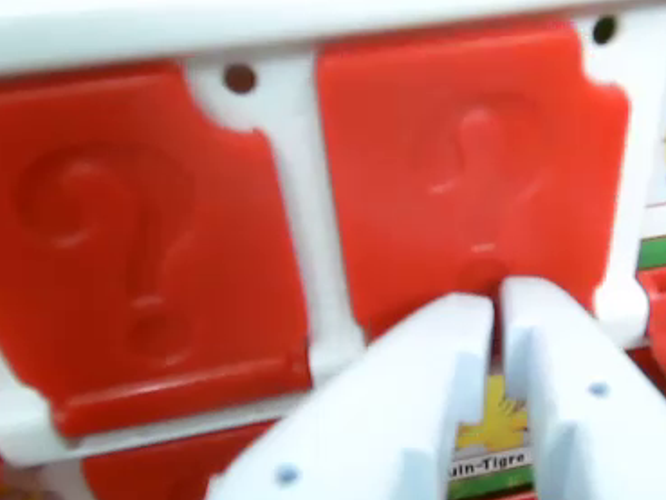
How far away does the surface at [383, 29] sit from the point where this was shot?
1.9 inches
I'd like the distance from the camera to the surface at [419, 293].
2.5 inches
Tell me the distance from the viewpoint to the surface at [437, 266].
2.4 inches
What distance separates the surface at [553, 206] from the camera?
2.3 inches
